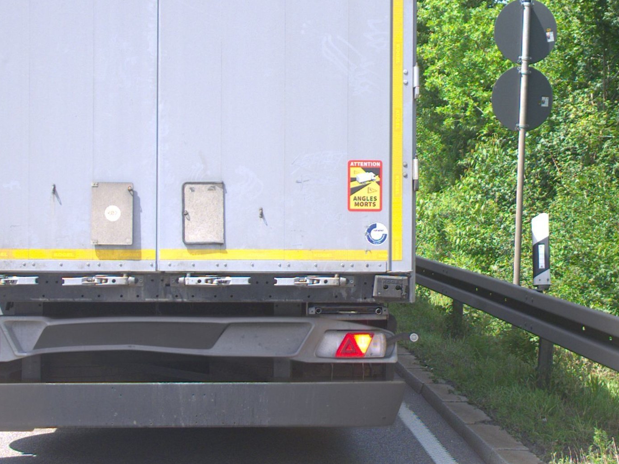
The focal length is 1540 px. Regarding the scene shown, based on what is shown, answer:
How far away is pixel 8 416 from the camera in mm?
7539

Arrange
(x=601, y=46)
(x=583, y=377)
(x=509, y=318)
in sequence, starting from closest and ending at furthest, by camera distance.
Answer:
(x=583, y=377) → (x=509, y=318) → (x=601, y=46)

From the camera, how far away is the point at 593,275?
49.7 ft

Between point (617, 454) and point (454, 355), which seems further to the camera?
point (454, 355)

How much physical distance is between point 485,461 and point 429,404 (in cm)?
237

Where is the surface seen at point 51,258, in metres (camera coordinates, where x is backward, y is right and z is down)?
(-7.41, -1.25, 0.12)

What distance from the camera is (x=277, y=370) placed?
801 centimetres

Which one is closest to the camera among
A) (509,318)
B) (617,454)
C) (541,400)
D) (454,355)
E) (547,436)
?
(617,454)

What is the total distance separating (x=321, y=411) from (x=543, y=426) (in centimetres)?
238

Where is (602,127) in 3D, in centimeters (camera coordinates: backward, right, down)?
(-2021, 383, -137)

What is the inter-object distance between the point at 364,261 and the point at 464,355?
5919mm

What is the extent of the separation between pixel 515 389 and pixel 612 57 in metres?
11.3

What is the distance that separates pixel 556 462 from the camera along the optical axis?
8206mm

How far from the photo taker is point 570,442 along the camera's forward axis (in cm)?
884

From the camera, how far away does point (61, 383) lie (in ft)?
26.8

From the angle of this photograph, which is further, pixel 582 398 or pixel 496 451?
pixel 582 398

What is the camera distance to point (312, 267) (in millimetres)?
7472

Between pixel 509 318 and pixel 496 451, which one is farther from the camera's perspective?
pixel 509 318

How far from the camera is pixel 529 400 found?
33.8 ft

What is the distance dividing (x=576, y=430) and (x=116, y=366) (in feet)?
9.80

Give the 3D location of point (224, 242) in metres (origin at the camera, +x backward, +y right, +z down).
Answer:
(-7.75, -0.43, 0.05)

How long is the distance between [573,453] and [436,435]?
1426 mm

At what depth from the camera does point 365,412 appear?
7.63 metres
